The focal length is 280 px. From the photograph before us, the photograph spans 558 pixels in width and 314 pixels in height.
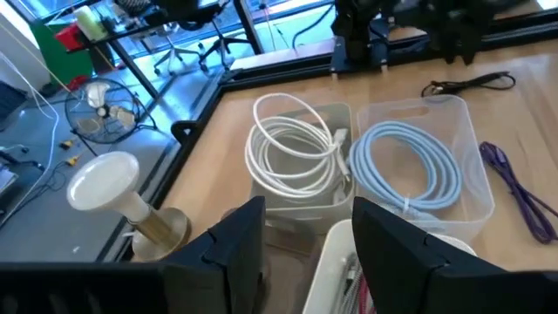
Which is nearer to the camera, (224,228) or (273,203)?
(224,228)

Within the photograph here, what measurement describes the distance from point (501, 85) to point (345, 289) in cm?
42.7

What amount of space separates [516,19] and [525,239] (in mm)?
452

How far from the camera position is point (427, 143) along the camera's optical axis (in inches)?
15.89

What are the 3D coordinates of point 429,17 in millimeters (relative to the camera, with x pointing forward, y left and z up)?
(402, -212, 205)

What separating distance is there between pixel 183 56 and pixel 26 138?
2.163 m

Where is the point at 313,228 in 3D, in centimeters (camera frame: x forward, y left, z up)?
(34.5, -3.9, -8.4)

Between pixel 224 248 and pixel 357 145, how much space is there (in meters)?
0.348

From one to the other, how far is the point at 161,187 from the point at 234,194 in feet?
0.541

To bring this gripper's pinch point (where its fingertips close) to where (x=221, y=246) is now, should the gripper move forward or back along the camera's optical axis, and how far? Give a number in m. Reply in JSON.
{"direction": "back", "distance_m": 0.043}

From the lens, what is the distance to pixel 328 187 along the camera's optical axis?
401mm

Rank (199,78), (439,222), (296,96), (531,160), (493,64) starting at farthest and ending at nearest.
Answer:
(199,78) > (296,96) > (493,64) > (531,160) > (439,222)

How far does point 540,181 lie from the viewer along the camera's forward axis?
1.130 feet

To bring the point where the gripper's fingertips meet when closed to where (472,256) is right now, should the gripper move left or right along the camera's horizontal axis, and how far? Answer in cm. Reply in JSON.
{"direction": "right", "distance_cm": 3.3}

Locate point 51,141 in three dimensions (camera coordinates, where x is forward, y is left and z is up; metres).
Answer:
(3.103, 2.554, 0.200)

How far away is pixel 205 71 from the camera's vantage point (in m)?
3.061

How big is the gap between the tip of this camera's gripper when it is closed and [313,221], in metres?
0.241

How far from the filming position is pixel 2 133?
3682 millimetres

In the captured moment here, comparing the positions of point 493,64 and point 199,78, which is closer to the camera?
point 493,64

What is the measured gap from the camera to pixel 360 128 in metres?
0.507

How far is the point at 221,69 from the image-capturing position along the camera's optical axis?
2.970 m

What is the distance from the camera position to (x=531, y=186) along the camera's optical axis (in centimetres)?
34.5

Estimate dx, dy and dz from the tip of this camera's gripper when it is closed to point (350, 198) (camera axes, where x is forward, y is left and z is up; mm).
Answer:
(222, -70, -26)

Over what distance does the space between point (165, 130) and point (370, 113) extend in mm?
2354

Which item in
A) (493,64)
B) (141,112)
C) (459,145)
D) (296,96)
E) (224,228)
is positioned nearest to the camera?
(224,228)

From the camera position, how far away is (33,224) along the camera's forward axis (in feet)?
7.291

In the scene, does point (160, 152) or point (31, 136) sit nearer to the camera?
point (160, 152)
